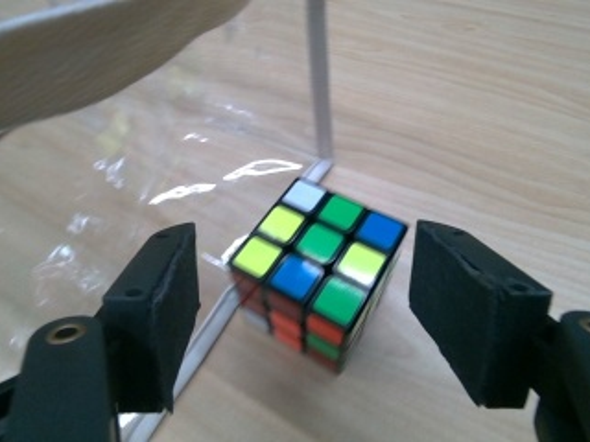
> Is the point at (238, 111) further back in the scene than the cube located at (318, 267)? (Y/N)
Y.
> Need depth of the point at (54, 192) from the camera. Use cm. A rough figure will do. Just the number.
26
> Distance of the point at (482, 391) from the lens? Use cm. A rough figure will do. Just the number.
8
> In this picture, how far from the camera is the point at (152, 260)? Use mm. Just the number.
79
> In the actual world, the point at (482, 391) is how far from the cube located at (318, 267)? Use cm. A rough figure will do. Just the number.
9
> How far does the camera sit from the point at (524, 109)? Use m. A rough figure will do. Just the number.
0.30
